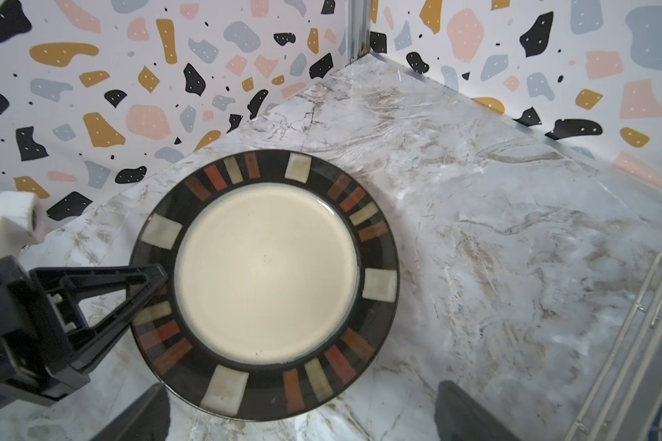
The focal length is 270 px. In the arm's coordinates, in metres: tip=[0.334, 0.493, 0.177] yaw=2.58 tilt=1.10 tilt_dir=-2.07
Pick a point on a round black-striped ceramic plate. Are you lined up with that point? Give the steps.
Round black-striped ceramic plate: at (240, 390)
Going straight down, the gripper lands at: (327, 430)
Error right in the picture ≈ -0.058 m
Error up in the picture ≈ 0.018 m
Picture right, in the arm's axes = (cos(yaw), sin(yaw)) = (cos(2.58), sin(2.58)) = (-0.846, 0.533)
Picture up, in the arm's axes = (-sin(yaw), cos(yaw)) = (-0.533, -0.846)
Move = error right × picture right + error up × picture up = -0.058 × (-0.846, 0.533) + 0.018 × (-0.533, -0.846) = (0.039, -0.046) m
New position = tip + move = (0.334, 0.493) + (0.039, -0.046) = (0.373, 0.447) m
Distance to move = √(0.039² + (-0.046)²) = 0.060 m
Lined up (within 0.02 m)? 0.060 ≥ 0.02, so no
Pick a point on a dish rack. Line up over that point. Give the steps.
Dish rack: at (605, 439)
Going straight down, the gripper lands at: (327, 430)
Error right in the picture ≈ 0.199 m
Error up in the picture ≈ -0.005 m
Picture right, in the arm's axes = (cos(yaw), sin(yaw)) = (cos(2.58), sin(2.58)) = (-0.846, 0.533)
Picture up, in the arm's axes = (-sin(yaw), cos(yaw)) = (-0.533, -0.846)
Move = error right × picture right + error up × picture up = 0.199 × (-0.846, 0.533) + (-0.005) × (-0.533, -0.846) = (-0.166, 0.110) m
New position = tip + move = (0.334, 0.493) + (-0.166, 0.110) = (0.168, 0.603) m
Distance to move = √((-0.166)² + 0.110²) = 0.199 m
Lined up before moving (within 0.02 m)? 0.199 ≥ 0.02, so no
